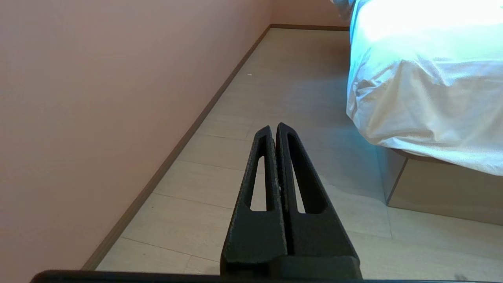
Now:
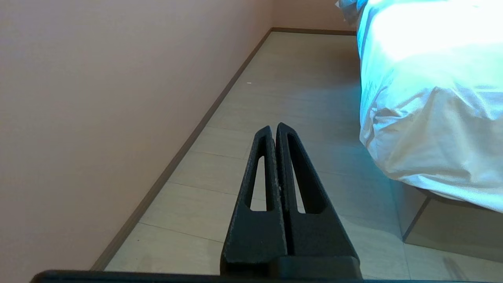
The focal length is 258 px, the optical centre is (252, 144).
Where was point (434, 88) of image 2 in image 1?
[401, 60]
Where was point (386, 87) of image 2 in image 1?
[364, 63]
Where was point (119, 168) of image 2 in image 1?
[136, 141]
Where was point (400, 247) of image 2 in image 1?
[384, 210]
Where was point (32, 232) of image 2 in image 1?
[70, 186]
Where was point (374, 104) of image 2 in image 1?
[356, 79]
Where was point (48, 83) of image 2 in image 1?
[83, 61]
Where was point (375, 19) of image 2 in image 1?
[361, 10]
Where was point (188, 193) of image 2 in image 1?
[195, 169]
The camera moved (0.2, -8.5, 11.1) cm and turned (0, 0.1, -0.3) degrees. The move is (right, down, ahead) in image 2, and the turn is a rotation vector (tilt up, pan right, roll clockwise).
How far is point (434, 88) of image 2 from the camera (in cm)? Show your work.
Match in image 1: (401, 60)
Lens distortion: small
With the camera's turn undone = (401, 60) rotated by (0, -0.1, 0.3) degrees = (401, 61)
Disparity in x = 401 - 434 = -33 px
Pixels from centre = 401 - 252 = 149 px
Depth = (focal length · move right - pixels from centre · move ahead) / disparity = (258 · 0.2 - 149 · 11.1) / (-33) = (51.6 - 1653.9) / (-33) = -1602.3 / (-33) = 48.6 cm
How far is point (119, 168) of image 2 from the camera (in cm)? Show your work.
Match in image 1: (136, 141)
Lens distortion: small
With the camera's turn undone = (136, 141) rotated by (0, -0.1, 0.3) degrees = (135, 140)
Disparity in y = 140 - 168 = -28 px
Pixels from centre = 140 - 144 = -4 px
Depth = (focal length · move down - pixels from centre · move ahead) / disparity = (258 · (-8.5) - (-4) · 11.1) / (-28) = (-2193 - (-44.4)) / (-28) = -2148.6 / (-28) = 76.7 cm
